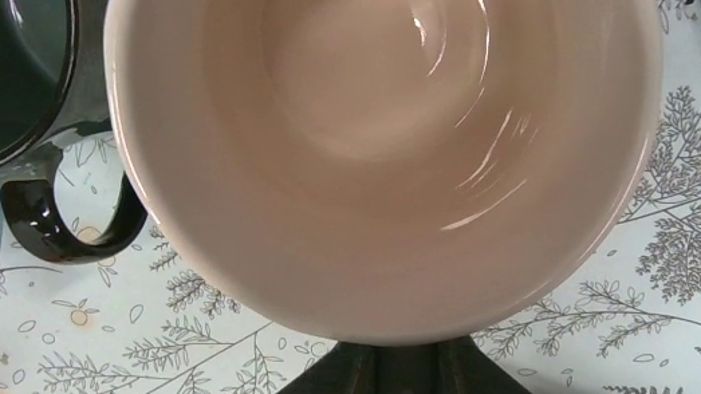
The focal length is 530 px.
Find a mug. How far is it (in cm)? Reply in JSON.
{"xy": [406, 111], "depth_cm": 13.3}
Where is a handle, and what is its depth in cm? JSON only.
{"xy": [28, 201], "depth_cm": 14.3}
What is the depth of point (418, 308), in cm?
10.5
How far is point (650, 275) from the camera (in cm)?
21.8
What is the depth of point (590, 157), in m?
0.10
